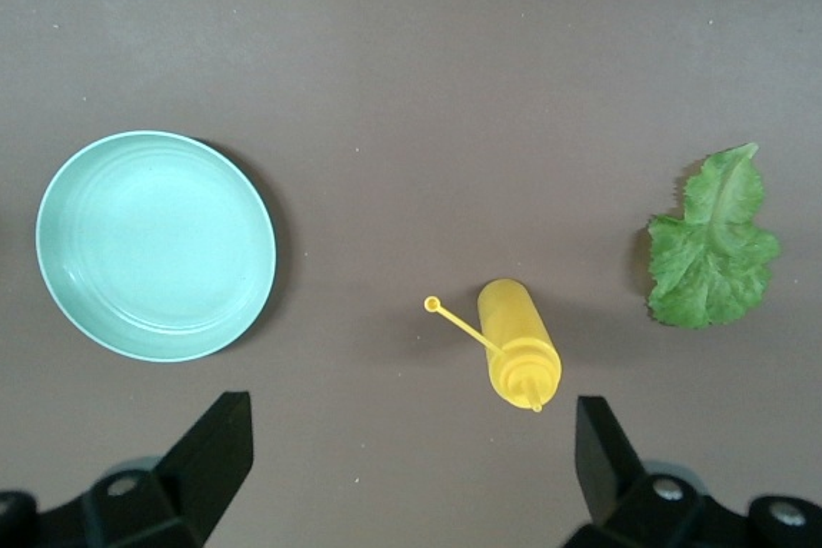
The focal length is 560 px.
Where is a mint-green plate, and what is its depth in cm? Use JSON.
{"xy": [155, 232], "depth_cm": 47.6}
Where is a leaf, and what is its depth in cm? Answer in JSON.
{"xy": [711, 255], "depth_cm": 47.9}
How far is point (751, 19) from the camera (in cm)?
46.0
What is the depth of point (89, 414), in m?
0.510
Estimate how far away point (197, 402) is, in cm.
50.9
